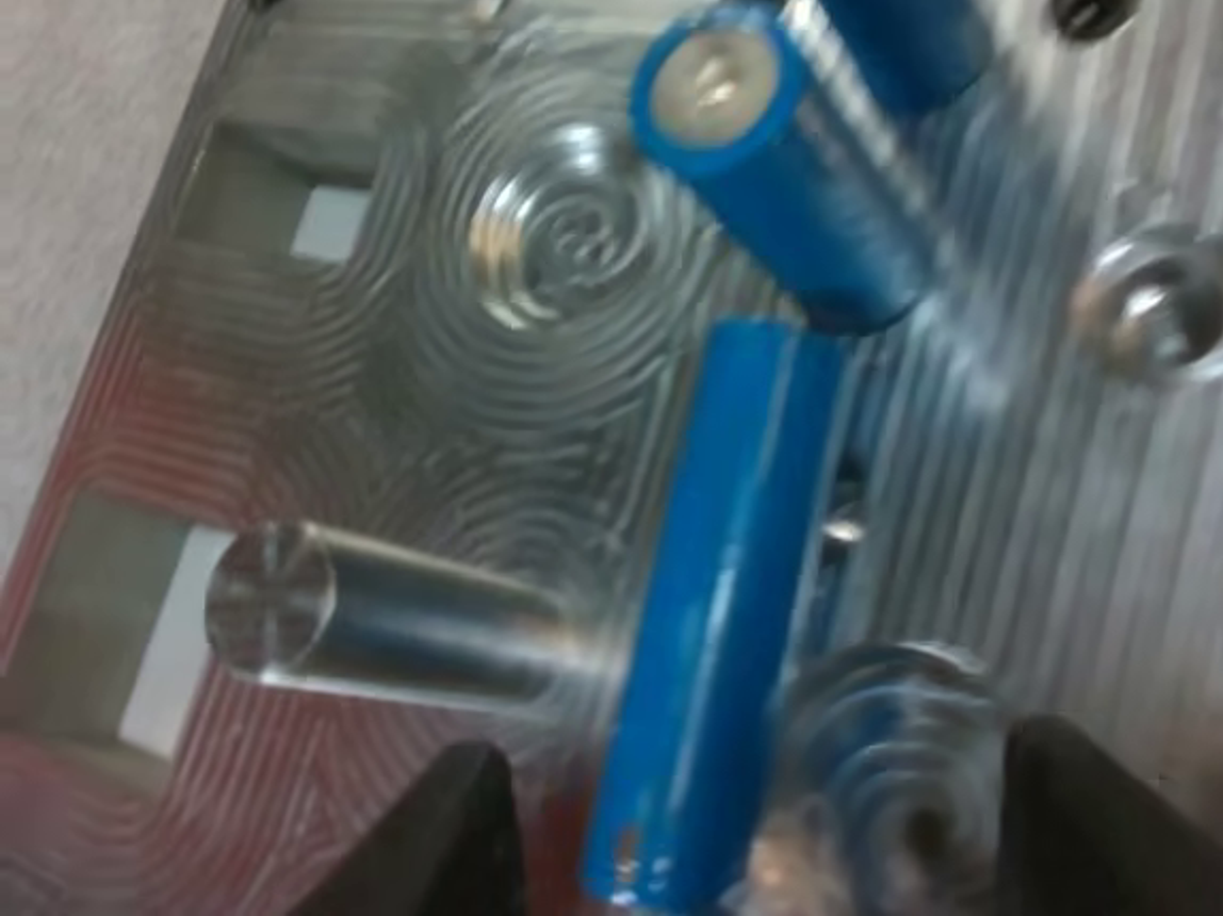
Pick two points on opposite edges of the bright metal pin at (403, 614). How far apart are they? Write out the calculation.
Actual span ≈ 1.7 cm
Endpoints: (392, 700), (412, 550)
Apparent span = √((412 - 392)² + (700 - 550)²) = 151 px
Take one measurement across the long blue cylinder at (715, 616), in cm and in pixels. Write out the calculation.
Actual span ≈ 1.6 cm
Endpoints: (645, 600), (786, 634)
Apparent span = √((786 - 645)² + (634 - 600)²) = 145 px
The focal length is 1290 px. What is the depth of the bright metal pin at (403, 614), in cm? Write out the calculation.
Depth = focal length · actual span / apparent span = 1290 · 1.7 / 151 = 14.5 cm
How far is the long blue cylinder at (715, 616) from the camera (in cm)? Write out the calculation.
Depth = focal length · actual span / apparent span = 1290 · 1.6 / 145 = 14.2 cm
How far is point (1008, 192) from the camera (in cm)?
15.6
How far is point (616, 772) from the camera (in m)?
0.137
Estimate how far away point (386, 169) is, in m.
0.202
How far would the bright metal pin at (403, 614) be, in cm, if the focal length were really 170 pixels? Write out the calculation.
Depth = focal length · actual span / apparent span = 170 · 1.7 / 151 = 1.9 cm
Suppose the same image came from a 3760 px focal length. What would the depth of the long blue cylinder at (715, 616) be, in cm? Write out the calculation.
Depth = focal length · actual span / apparent span = 3760 · 1.6 / 145 = 41.5 cm
